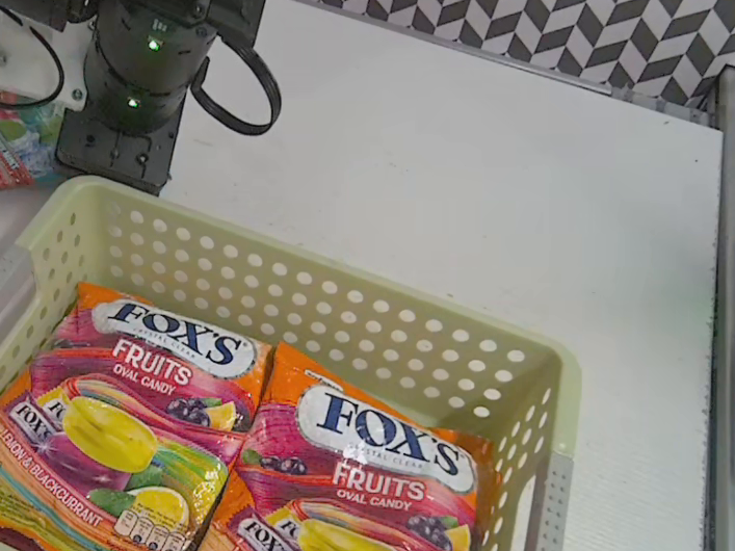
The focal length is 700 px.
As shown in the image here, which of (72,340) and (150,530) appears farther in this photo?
(72,340)

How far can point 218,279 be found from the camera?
15.89 inches

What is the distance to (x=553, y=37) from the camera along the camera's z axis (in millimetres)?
764

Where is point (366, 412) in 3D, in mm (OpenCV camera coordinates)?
(-2, 67, 368)

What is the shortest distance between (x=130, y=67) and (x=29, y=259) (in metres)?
0.107

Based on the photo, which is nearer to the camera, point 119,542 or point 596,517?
point 119,542

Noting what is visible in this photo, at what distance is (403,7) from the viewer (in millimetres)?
764

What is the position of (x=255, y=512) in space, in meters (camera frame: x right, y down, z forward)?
(-0.049, 0.100, 0.305)

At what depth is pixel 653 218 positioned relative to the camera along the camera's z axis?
1.969 feet

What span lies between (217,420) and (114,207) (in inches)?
5.16

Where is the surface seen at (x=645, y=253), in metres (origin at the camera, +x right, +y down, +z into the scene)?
(0.184, -0.010, 0.574)

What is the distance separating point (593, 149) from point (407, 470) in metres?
0.367

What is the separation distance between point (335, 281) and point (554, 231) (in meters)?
0.229

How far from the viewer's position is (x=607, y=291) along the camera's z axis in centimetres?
54.1

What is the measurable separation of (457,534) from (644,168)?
0.382m

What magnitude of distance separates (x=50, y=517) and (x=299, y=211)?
0.958ft

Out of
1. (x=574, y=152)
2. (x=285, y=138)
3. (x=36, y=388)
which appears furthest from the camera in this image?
(x=574, y=152)

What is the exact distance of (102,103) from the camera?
390 mm

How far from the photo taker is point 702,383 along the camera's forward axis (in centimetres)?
50.8

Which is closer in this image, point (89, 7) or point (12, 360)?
point (89, 7)

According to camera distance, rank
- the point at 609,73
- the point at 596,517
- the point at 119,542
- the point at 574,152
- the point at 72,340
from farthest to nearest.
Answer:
the point at 609,73 > the point at 574,152 > the point at 596,517 > the point at 72,340 > the point at 119,542

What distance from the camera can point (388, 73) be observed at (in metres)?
0.647

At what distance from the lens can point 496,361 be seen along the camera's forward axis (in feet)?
1.306
